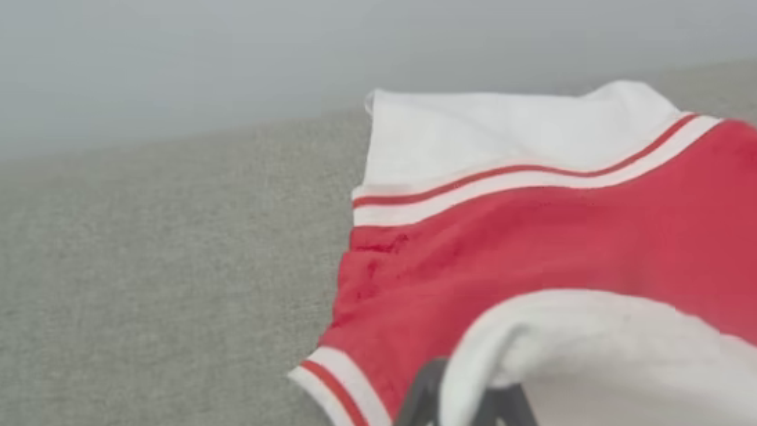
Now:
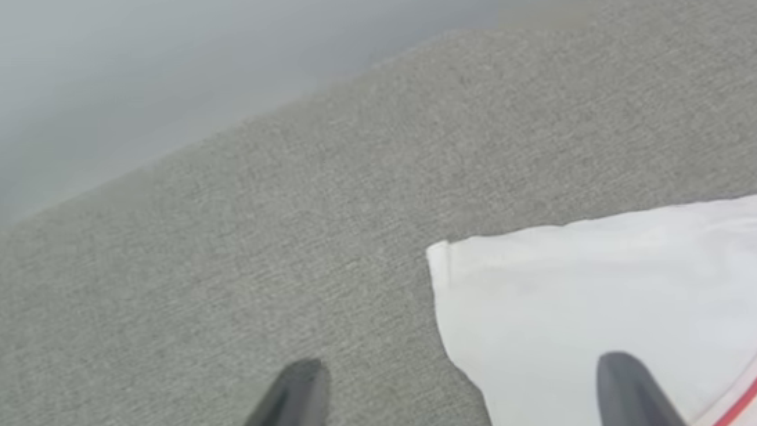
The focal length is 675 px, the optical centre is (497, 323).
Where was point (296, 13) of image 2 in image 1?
[387, 82]
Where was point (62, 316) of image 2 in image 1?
[87, 191]
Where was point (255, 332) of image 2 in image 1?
[270, 225]
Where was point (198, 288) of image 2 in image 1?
[228, 189]
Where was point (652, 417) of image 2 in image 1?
on the gripper
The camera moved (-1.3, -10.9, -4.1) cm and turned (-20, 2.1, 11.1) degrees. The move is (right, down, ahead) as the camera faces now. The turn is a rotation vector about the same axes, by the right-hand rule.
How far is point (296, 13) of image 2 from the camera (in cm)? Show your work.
Same point in image 1: (387, 82)
Lens distortion: small
Corrected for the turn = (387, 82) rotated by (20, -2.1, -11.1) degrees = (254, -201)
Shift in y = -201 - 13 = -214 px
Pixels from centre = -201 - 323 = -524 px
Depth = (focal length × move down - pixels from centre × move ahead) / shift = (675 × (-10.9) - (-524) × (-4.1)) / (-214) = (-7357.5 - 2148.4) / (-214) = -9505.9 / (-214) = 44.4 cm
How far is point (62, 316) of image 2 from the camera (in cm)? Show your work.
Same point in image 1: (87, 191)
Lens distortion: small
Corrected for the turn = (87, 191) rotated by (20, -2.1, -11.1) degrees = (-46, 14)
Shift in y = 14 - 316 = -302 px
Pixels from centre = 14 - 323 = -309 px
Depth = (focal length × move down - pixels from centre × move ahead) / shift = (675 × (-10.9) - (-309) × (-4.1)) / (-302) = (-7357.5 - 1266.9) / (-302) = -8624.4 / (-302) = 28.6 cm
